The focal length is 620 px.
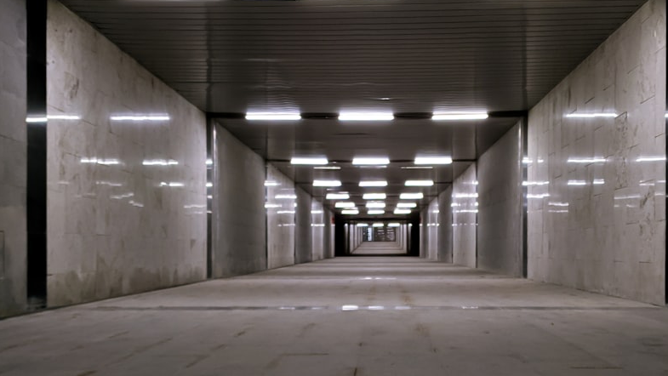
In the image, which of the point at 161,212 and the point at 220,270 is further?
the point at 220,270

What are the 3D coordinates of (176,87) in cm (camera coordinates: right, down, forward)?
(-365, -234, 1471)

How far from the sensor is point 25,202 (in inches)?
344

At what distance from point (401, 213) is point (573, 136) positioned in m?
48.7

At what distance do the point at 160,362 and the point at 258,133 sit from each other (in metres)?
15.3

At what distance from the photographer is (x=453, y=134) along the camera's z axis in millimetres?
20216

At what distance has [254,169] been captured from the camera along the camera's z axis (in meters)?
24.2

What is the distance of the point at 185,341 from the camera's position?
6.33 meters

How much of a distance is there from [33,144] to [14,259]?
1.62 metres

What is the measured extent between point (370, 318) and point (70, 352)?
3681 mm

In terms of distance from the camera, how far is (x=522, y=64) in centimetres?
1265

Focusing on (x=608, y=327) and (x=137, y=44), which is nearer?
(x=608, y=327)

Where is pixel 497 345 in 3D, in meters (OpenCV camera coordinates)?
(1.56, 1.51, 5.86)

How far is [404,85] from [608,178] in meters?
5.10

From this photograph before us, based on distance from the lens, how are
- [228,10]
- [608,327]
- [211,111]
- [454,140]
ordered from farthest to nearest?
[454,140] > [211,111] > [228,10] > [608,327]

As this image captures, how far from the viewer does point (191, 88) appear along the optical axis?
1485 centimetres

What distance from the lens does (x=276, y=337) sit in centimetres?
654

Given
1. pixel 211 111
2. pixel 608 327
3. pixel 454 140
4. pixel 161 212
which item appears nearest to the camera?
pixel 608 327

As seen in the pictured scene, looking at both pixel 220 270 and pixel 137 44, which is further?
pixel 220 270

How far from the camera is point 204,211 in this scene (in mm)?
17379

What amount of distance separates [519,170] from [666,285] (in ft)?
31.4

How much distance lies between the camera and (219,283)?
15.8 m

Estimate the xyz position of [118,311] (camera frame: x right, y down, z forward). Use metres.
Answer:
(-3.10, 1.79, 9.14)
